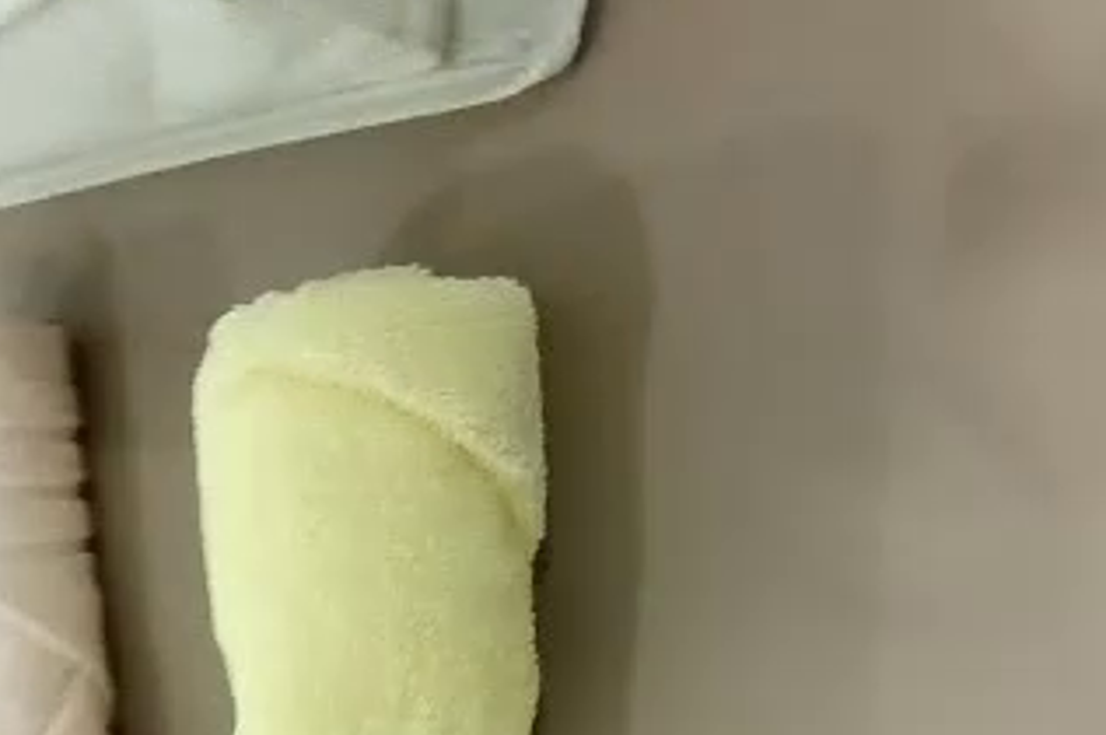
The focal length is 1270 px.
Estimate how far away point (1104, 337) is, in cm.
20.9
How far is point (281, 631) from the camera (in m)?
0.272
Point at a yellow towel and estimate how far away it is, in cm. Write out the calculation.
Position in the image: (379, 687)
Edge pixels: (233, 722), (538, 717)
Size in pixels = sqrt((538 - 233)^2 + (722 - 717)^2) = 305 px
True size: about 6.8 cm
Distance = focal length * true size / size in pixels = 1270 * 6.8 / 305 = 28.3 cm
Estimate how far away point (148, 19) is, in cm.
21.7
